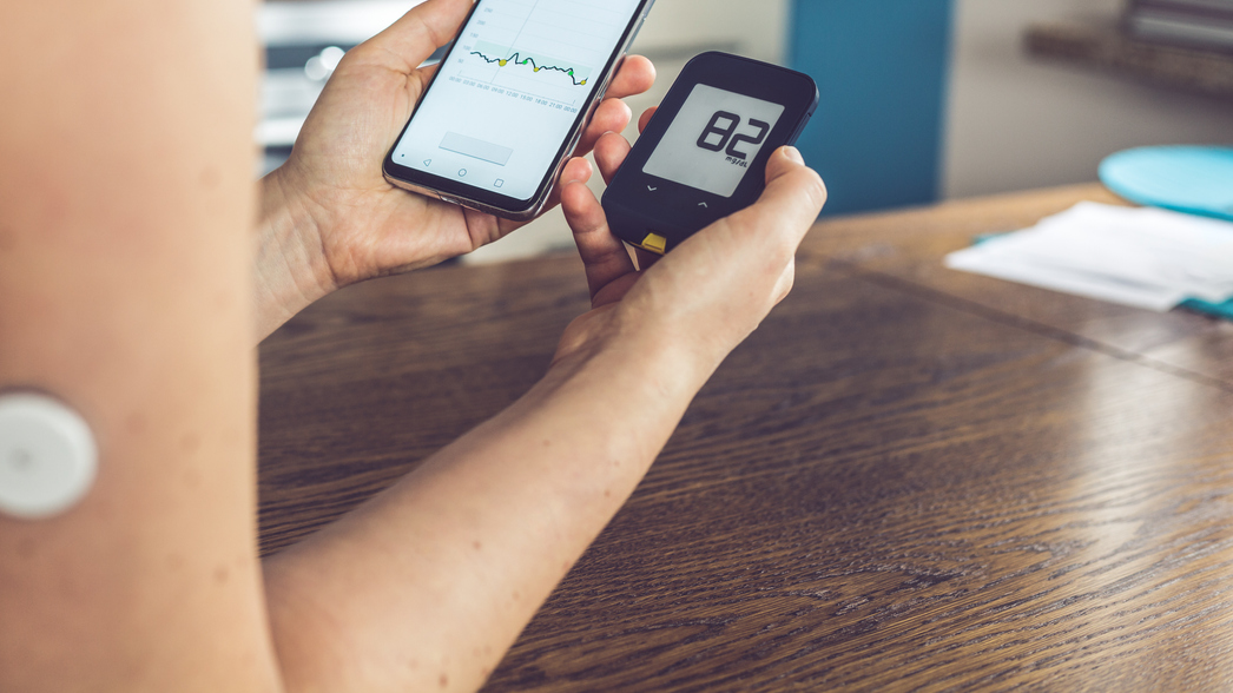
Weighing the spot at column 116, row 315 against the glucose meter for camera distance, the nearer is the spot at column 116, row 315.
From the camera's viewpoint, the closer of the spot at column 647, row 361 and the smartphone is the spot at column 647, row 361.
The estimated distance from the glucose meter seen at column 705, row 149 to the smartphone seen at column 539, row 51 is 9 centimeters.
The estimated depth of the spot at column 94, row 525 from the camera is 46 centimeters.
Measured from the camera, the spot at column 74, row 238 is 45 centimeters away.
The actual distance between the spot at column 647, row 361 and the spot at column 74, row 238 is close to 20 centimeters.
